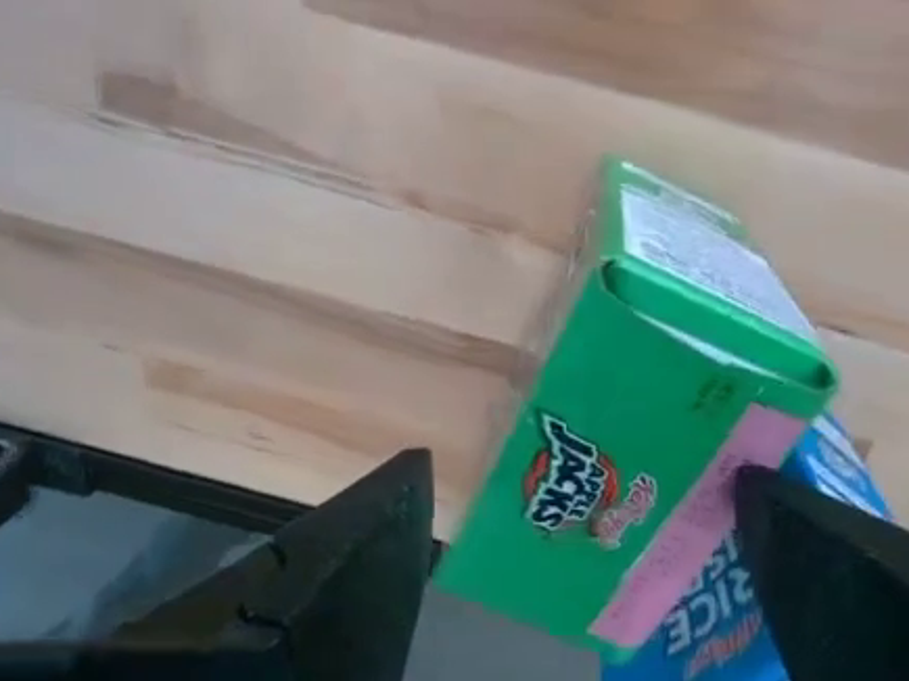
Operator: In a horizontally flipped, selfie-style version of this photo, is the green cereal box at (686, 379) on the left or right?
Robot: Left.
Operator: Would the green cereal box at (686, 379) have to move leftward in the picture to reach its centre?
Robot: Yes.
